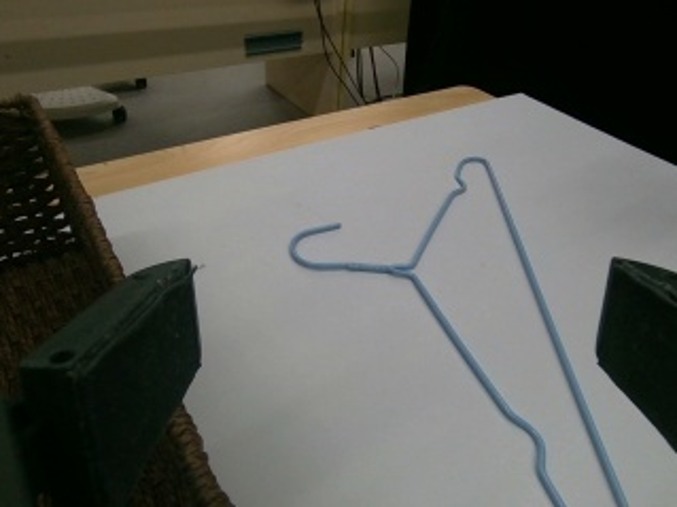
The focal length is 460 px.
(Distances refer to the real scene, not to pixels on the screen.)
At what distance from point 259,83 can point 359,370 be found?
205.2 centimetres

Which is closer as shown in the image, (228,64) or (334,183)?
(334,183)

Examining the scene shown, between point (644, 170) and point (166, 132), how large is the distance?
5.157ft

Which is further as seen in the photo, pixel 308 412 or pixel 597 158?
pixel 597 158

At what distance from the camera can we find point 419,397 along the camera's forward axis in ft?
0.923

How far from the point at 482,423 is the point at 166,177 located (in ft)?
1.248

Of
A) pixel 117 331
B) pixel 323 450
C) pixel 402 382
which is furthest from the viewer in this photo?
pixel 402 382

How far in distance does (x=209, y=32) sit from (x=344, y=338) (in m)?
1.341

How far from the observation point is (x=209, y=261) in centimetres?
36.1

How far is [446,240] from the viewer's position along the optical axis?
1.318 ft

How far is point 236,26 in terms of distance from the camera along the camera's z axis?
1415 millimetres

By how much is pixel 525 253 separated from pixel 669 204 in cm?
21.2

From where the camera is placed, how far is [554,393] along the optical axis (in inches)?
11.39

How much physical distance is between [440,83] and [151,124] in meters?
1.073

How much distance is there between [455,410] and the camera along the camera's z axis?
276 mm

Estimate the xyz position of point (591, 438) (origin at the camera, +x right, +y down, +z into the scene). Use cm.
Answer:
(14.9, 10.9, 26.6)

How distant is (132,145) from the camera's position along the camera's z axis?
1.614 metres

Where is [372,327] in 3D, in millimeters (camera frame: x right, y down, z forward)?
(24, 52, 321)

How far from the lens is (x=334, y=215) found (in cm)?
41.9

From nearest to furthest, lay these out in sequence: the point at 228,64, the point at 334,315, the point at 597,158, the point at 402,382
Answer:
the point at 402,382, the point at 334,315, the point at 597,158, the point at 228,64

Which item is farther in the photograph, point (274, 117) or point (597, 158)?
point (274, 117)

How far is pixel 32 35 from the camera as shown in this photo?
45.00 inches

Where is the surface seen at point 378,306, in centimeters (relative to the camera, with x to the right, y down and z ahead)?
(3.0, 3.9, 33.7)
